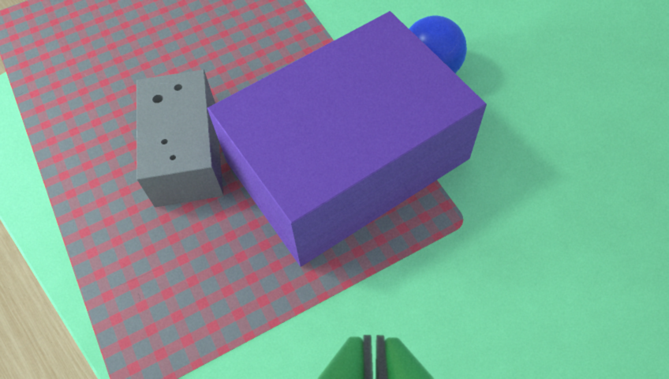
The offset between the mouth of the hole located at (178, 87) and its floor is 5 mm.
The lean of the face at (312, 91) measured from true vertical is 90°.
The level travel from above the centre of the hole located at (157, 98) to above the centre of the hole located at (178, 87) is 19 mm.
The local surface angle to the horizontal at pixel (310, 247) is 90°.
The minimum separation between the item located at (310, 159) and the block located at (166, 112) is 5 mm.
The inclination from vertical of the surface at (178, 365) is 90°.
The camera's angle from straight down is 30°.
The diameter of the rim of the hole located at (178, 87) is 7 mm.
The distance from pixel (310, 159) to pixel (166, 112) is 139 mm.
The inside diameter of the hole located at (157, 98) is 9 mm.
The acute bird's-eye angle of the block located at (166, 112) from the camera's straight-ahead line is 7°.
